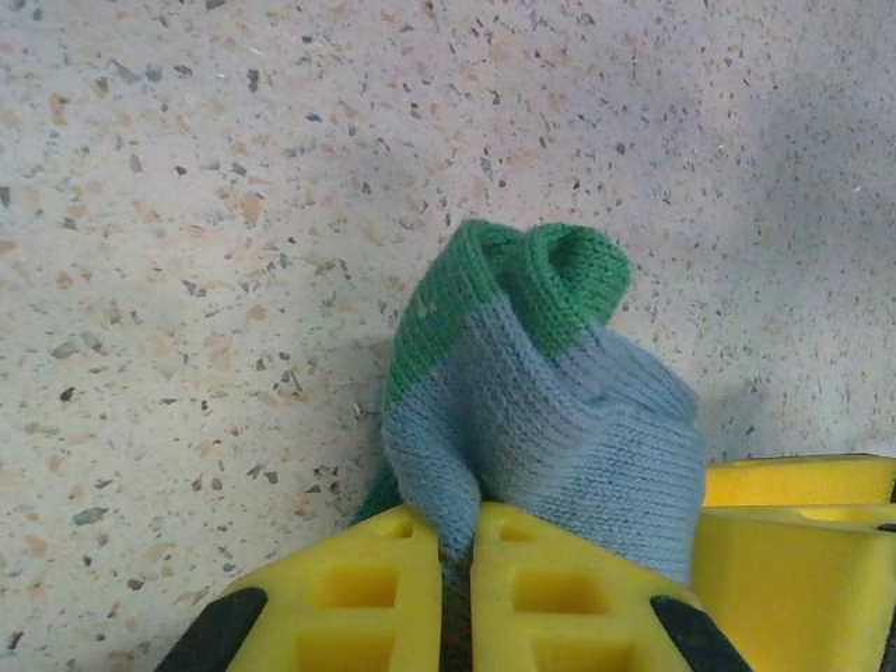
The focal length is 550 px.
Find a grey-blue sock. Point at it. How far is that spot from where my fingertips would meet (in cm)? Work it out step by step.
Where the fingertips would meet: pixel (455, 535), depth ≈ 9.3 cm
Grey-blue sock: pixel (546, 406), depth ≈ 7.8 cm
Ahead = object depth − fingertip depth = 7.8 − 9.3 = -1.5 cm
Right of the fingertips ≈ 1.3 cm
Down from the fingertips ≈ -2.4 cm
Straight-line distance = √(ahead² + right² + down²) = √((-1.5)² + 1.3² + (-2.4)²) = 3.1 cm
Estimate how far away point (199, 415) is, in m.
0.097
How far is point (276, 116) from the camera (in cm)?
10.6
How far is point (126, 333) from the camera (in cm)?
9.1
